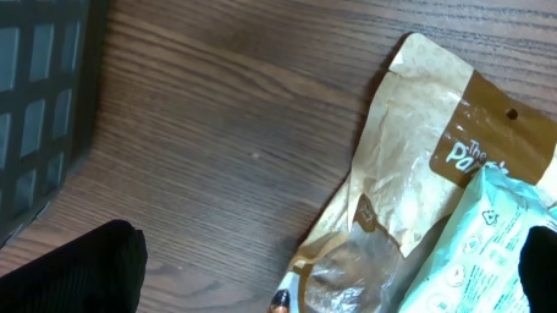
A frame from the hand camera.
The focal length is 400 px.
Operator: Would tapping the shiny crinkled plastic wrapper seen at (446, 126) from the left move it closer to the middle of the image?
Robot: no
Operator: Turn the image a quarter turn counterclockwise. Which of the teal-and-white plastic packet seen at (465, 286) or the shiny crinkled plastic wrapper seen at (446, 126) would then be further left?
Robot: the shiny crinkled plastic wrapper
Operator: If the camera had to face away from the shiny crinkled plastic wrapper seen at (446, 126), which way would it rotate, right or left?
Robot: left
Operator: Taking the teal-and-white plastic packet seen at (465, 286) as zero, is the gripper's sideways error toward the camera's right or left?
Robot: left
